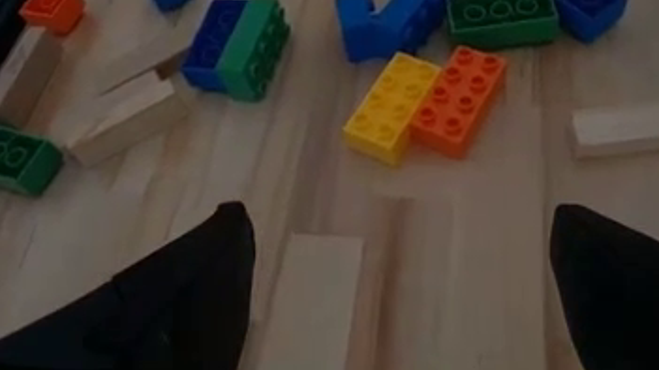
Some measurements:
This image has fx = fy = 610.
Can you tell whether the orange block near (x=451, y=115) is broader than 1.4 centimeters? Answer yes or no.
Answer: yes
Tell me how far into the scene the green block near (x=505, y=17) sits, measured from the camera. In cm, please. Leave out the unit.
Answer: 37.3
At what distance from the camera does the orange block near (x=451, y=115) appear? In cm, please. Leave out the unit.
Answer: 33.6
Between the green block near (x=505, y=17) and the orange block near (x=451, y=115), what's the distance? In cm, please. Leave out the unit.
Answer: 8.2
